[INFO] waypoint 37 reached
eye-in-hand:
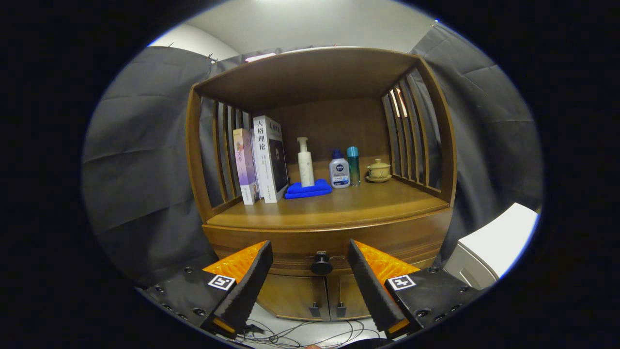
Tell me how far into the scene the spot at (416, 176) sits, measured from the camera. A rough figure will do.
37 centimetres

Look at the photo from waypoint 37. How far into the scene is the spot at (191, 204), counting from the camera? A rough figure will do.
67 centimetres

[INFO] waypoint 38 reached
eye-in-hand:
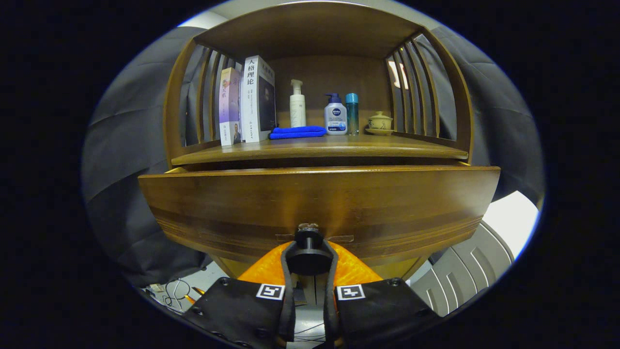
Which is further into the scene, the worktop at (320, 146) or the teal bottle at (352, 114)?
The teal bottle

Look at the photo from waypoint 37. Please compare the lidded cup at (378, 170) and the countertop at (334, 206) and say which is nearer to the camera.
The countertop

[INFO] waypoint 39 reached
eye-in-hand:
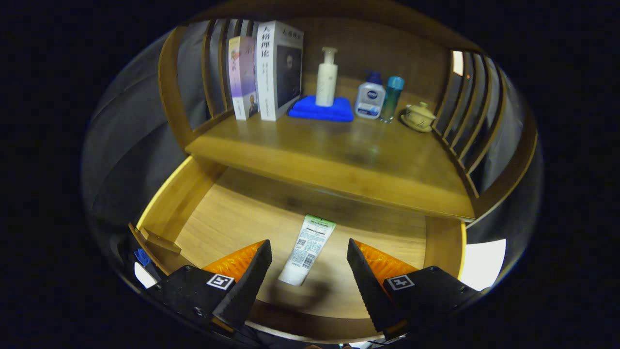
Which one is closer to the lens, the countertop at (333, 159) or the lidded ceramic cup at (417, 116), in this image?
The countertop

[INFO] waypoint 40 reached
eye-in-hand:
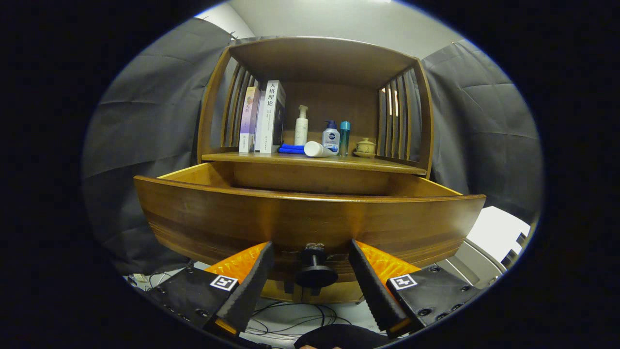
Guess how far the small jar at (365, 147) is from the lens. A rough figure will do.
54 centimetres

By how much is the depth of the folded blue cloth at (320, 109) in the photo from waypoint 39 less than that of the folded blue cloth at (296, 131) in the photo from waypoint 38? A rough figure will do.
6 centimetres

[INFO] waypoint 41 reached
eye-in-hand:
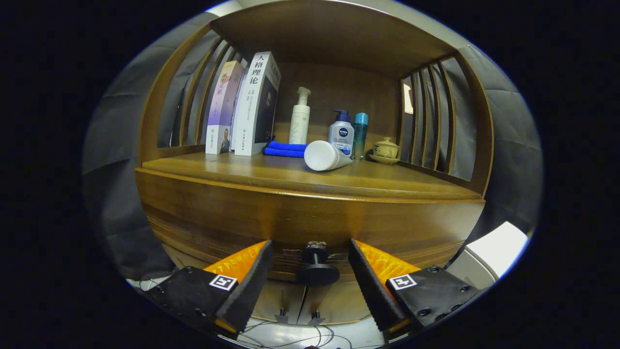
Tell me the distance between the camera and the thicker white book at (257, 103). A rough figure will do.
25 centimetres

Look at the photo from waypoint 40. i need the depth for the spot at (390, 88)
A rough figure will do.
46 centimetres

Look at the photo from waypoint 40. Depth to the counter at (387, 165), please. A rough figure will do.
33 centimetres

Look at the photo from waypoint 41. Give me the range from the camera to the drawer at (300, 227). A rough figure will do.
14 centimetres

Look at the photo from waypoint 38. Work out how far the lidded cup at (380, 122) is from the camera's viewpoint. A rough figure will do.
40 centimetres

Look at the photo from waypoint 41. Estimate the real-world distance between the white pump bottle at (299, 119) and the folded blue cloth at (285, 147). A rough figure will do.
10 centimetres

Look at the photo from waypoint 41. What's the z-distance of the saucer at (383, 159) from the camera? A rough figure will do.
39 centimetres

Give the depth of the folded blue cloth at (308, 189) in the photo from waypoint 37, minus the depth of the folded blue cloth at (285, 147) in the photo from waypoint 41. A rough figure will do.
14 centimetres

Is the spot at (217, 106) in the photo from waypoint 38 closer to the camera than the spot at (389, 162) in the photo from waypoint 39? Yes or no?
No

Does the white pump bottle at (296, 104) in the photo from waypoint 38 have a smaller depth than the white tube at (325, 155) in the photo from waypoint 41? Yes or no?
No

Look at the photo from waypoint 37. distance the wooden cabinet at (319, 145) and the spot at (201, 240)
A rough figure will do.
85 centimetres

